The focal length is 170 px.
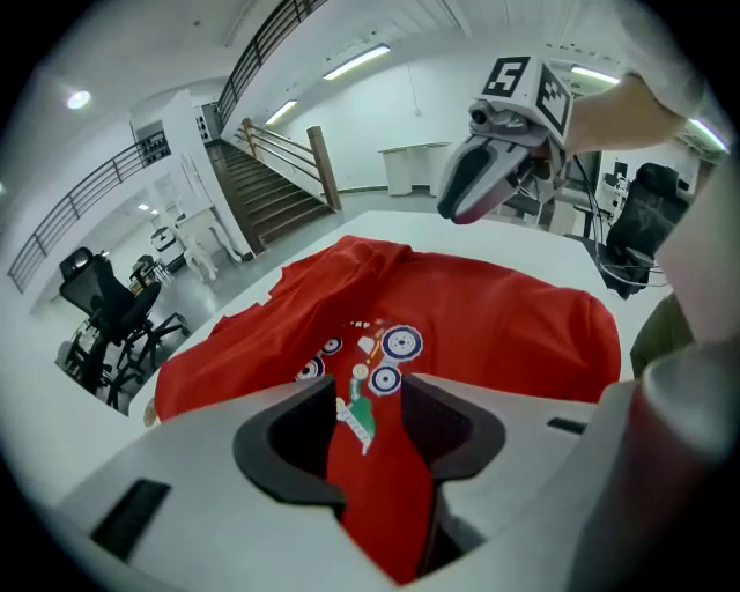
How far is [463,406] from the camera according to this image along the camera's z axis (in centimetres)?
6.5

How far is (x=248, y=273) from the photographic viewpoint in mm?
1598

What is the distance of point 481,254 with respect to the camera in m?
0.262

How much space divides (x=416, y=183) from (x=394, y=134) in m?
0.943

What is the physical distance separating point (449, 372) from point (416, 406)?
0.063 meters

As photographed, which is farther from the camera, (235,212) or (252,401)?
(235,212)

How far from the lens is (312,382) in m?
0.096

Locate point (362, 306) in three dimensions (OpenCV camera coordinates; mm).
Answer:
(-7, 17, 216)

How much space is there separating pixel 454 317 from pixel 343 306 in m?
0.123

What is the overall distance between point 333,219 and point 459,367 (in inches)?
97.37

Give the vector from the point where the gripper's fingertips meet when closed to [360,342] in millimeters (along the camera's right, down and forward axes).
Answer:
(-16, -1, 71)

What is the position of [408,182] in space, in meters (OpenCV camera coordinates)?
(0.671, -1.849, 2.576)

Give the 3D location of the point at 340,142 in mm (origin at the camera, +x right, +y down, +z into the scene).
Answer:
(-568, -3114, 2929)

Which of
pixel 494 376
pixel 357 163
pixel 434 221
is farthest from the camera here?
pixel 357 163

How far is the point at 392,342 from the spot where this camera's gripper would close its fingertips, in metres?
0.066

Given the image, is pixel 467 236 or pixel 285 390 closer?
pixel 285 390

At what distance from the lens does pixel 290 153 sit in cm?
233.5

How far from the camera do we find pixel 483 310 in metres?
0.171

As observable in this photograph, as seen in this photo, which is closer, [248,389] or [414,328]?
[248,389]

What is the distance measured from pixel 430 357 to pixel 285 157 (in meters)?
3.785

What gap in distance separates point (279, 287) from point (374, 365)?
0.221 metres

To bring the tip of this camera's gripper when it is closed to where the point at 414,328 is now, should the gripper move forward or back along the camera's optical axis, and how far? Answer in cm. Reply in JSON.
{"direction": "forward", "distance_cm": 7.0}

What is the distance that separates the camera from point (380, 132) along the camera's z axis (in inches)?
95.94

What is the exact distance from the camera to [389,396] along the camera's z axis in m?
0.135

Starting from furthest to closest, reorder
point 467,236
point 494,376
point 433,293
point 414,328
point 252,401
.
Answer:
point 467,236 → point 433,293 → point 414,328 → point 494,376 → point 252,401

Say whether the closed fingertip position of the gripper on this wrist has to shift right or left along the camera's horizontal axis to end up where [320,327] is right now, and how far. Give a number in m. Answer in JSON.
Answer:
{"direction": "left", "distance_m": 0.057}

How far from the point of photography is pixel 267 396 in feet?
0.241
